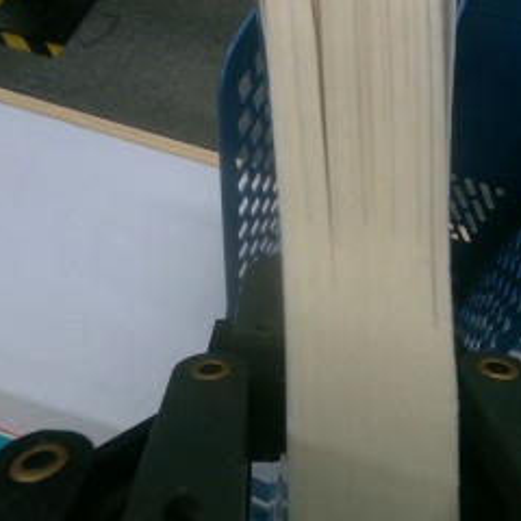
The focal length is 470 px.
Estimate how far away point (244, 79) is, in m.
0.21
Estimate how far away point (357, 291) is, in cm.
6.9
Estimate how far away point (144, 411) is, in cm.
41.0
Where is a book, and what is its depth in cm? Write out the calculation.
Position in the image: (385, 387)
Endpoints: (283, 260), (448, 258)
Span in the image = √((448 − 283)² + (260 − 258)²) = 165 px
Real span ≈ 2.4 cm
Depth = focal length × real span / span in the image = 470 × 2.4 / 165 = 6.8 cm
